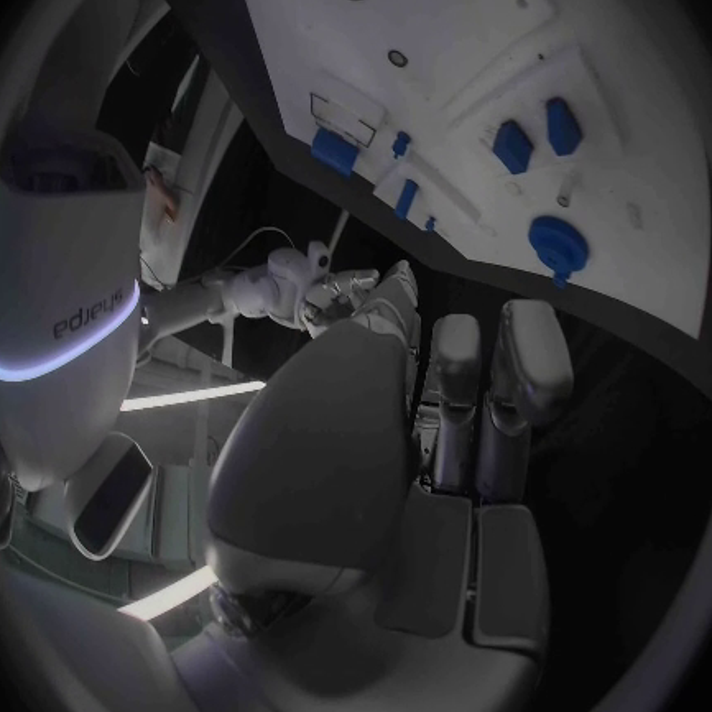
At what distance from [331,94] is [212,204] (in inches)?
56.88

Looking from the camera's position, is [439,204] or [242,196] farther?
[242,196]

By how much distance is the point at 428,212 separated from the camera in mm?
274

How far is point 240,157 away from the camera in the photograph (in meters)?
1.08

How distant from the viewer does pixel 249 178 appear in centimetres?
110.9

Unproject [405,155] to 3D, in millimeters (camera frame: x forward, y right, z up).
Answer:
(191, 51, 165)

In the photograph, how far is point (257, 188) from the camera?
109.8 centimetres

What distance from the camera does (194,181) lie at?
115.4 centimetres

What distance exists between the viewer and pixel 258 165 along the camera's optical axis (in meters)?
1.09

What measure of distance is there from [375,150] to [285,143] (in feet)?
0.79

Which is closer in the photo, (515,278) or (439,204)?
(439,204)

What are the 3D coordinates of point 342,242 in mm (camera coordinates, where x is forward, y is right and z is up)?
(1231, -77, 528)

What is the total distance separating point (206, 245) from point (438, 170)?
1455 mm

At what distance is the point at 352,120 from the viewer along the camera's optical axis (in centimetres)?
15.7

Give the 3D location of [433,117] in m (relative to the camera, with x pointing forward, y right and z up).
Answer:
(0.128, 0.061, 0.148)

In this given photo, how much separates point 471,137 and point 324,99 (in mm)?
124

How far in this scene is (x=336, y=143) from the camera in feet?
0.73

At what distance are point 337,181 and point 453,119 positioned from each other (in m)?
0.36

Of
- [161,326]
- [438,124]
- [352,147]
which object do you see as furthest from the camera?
[161,326]

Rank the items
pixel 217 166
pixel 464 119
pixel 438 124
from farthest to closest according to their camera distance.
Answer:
pixel 217 166, pixel 438 124, pixel 464 119

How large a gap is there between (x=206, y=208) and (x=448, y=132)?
5.091 ft

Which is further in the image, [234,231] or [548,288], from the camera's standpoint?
[234,231]

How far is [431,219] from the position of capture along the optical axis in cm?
27.4
